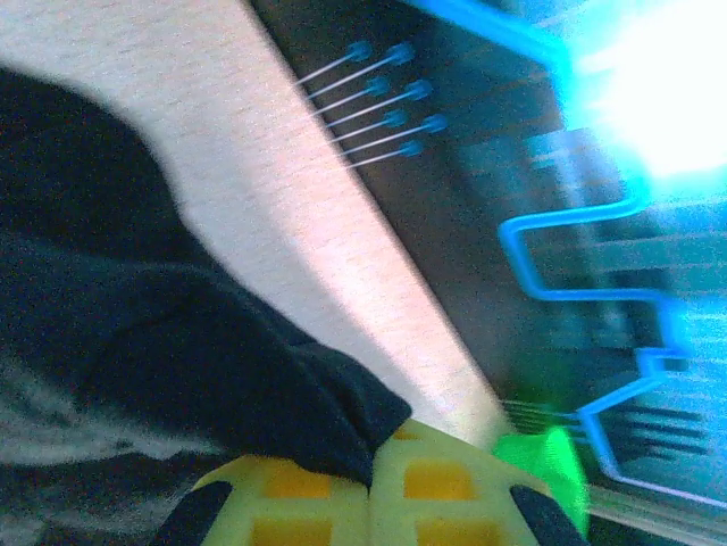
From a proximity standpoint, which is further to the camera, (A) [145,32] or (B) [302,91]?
(B) [302,91]

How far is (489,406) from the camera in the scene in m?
0.757

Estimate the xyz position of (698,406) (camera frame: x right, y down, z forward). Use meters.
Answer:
(0.425, 0.170, 0.556)

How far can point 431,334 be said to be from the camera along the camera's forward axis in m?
0.636

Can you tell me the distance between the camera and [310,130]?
0.482 metres

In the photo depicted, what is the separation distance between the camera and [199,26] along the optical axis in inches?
15.38

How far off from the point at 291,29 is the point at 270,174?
0.476 feet

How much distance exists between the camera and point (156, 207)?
336mm

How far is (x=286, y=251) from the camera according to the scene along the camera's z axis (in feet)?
1.488

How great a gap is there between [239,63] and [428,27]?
0.592ft

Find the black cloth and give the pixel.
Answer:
[170,341]

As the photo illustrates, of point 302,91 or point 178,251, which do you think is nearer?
point 178,251

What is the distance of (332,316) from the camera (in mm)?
497

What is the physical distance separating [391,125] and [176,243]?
0.250 m

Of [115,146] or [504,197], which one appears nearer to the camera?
[115,146]

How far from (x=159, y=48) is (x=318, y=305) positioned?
279 mm

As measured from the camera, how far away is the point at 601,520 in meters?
0.820

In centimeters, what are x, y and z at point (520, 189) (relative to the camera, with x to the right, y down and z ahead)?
(16.0, -8.4, 44.8)
